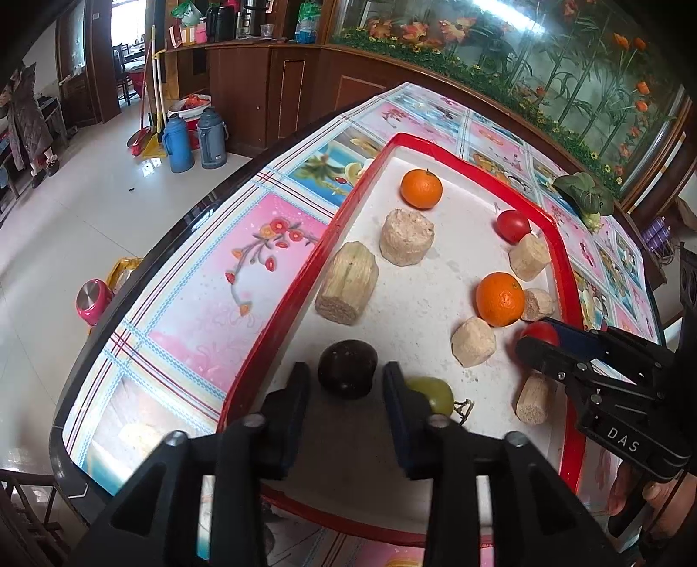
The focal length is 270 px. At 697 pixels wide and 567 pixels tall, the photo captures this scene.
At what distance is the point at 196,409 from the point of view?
0.107 m

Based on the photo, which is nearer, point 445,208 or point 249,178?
point 249,178

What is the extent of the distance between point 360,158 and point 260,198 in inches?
4.44

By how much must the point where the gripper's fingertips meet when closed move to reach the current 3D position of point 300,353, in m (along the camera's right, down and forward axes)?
(-0.022, -0.008, 0.002)

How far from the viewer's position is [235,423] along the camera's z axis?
73 mm

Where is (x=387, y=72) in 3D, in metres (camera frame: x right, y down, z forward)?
(0.191, -1.027, 0.873)

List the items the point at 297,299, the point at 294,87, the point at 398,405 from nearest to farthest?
1. the point at 398,405
2. the point at 297,299
3. the point at 294,87

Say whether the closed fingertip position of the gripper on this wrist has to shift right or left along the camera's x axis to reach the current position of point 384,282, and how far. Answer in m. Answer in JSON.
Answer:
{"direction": "right", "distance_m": 0.025}

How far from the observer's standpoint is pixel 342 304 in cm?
12.7

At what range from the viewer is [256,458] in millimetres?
63

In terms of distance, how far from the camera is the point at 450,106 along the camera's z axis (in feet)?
1.347

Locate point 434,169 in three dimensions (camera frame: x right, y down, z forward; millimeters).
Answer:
(93, -135, 241)

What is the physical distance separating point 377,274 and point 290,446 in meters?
0.096

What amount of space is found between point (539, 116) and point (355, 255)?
1375 millimetres

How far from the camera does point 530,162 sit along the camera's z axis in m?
0.377

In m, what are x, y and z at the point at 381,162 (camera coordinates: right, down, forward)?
(0.032, -0.119, 0.208)

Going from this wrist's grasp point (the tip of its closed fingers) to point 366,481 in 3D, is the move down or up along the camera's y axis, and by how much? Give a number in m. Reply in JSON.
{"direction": "down", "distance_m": 0.051}

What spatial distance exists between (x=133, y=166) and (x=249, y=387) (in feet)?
6.581

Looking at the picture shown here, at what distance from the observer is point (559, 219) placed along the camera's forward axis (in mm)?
298

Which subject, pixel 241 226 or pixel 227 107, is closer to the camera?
pixel 241 226

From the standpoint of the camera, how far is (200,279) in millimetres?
133

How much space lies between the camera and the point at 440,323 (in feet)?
0.513

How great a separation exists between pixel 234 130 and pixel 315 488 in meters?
1.668

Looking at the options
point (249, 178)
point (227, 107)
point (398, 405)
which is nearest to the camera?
point (398, 405)

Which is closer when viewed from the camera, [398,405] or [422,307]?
[398,405]

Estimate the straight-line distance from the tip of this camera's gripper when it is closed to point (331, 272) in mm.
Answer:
49

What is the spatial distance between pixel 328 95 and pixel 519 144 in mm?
1082
